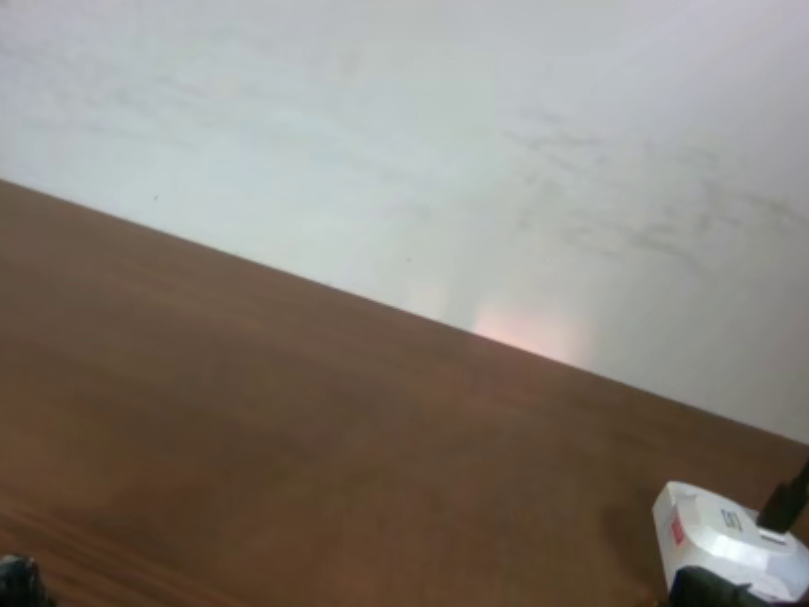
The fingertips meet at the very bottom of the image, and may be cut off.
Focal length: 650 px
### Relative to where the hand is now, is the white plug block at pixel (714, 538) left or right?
right

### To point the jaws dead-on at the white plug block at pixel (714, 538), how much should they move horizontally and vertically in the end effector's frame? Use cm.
right by 18.3 cm, down by 15.4 cm

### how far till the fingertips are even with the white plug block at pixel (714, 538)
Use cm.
about 19.5 cm

